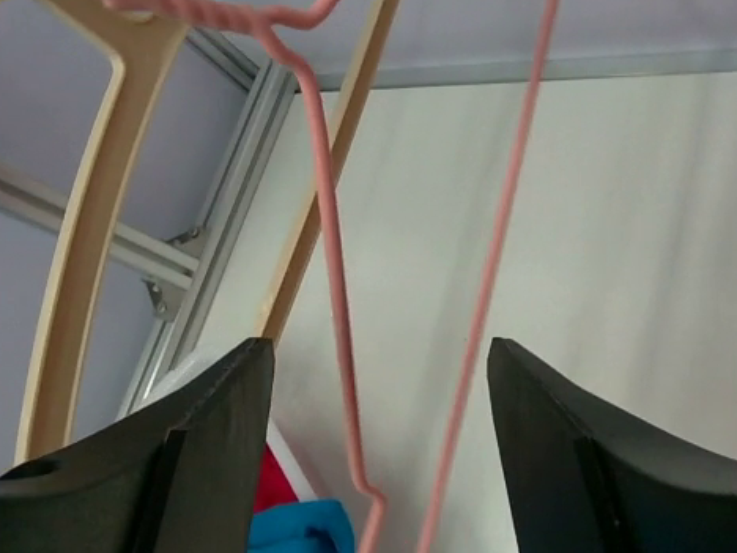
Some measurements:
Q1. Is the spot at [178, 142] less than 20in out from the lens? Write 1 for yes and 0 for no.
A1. 0

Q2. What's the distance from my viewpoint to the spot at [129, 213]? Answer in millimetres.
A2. That's 748mm.

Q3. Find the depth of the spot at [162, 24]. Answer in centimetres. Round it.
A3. Roughly 21cm.

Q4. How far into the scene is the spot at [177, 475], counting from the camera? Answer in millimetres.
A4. Somewhere near 83mm.

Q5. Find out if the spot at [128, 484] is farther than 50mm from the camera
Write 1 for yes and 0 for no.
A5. 1

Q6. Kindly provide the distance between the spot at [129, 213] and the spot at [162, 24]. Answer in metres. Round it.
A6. The distance is about 0.58m.

